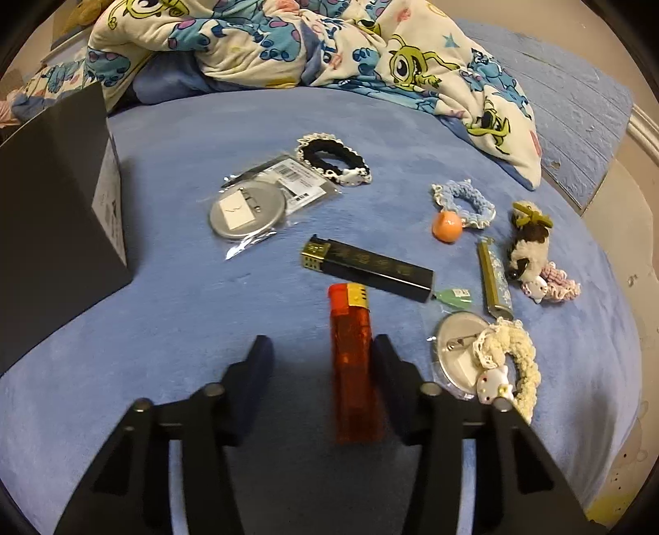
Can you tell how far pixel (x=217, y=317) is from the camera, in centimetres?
~12.6 centimetres.
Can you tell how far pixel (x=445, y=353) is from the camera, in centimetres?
~11.9 centimetres.
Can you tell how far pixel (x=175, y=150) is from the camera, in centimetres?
~23.9 centimetres.
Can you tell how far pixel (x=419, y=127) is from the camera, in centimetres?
~34.9 centimetres.
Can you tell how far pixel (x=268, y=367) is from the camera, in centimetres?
~10.8 centimetres.
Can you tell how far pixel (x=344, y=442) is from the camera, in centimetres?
~9.5 centimetres.
